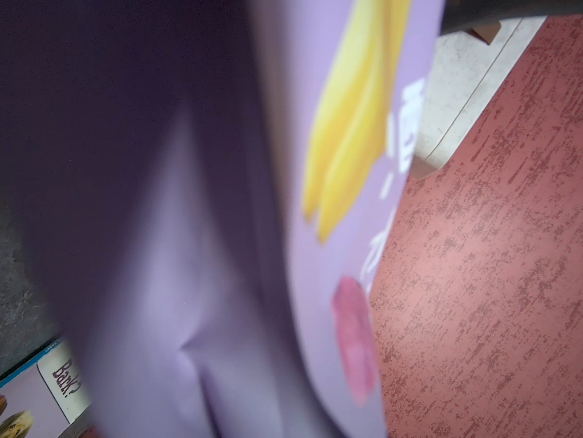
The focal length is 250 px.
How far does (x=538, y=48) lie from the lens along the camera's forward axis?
0.518 meters

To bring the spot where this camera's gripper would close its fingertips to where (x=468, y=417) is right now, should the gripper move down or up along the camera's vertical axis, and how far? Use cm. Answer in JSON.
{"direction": "down", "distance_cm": 39.5}

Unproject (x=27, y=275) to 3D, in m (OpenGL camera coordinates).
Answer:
(-0.186, -0.037, -0.170)

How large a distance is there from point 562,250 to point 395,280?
0.350m

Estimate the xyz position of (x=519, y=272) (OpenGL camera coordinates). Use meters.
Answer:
(0.510, -0.110, -0.558)

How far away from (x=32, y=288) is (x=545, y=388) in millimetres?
919

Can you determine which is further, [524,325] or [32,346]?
[524,325]

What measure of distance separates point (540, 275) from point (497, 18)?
720 mm

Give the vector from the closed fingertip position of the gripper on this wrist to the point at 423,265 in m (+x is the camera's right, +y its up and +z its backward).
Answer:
(0.313, -0.052, -0.490)

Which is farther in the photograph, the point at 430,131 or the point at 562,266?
the point at 562,266

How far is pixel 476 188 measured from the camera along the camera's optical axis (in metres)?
0.556

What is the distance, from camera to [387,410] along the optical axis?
0.631m

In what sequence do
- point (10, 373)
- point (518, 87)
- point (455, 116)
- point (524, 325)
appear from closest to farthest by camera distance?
point (10, 373) < point (455, 116) < point (518, 87) < point (524, 325)

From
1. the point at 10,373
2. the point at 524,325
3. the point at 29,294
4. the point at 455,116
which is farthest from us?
the point at 524,325

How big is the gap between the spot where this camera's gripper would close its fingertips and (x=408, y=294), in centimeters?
58.6

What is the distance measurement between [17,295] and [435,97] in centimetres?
42.4

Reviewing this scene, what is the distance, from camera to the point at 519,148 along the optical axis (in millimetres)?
538

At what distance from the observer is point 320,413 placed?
0.252 feet

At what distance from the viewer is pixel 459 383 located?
59.9 cm

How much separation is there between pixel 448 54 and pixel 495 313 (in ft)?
1.830

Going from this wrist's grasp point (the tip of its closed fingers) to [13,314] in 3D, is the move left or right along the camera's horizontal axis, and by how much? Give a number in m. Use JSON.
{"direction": "left", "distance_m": 0.203}

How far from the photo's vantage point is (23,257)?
161mm

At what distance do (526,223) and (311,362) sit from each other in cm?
69.2

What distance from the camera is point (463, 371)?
59.5cm

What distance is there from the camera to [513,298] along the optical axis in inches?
22.23

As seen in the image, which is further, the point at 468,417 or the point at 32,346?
the point at 468,417

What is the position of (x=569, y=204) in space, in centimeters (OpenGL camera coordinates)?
(59.7, 2.9, -53.3)
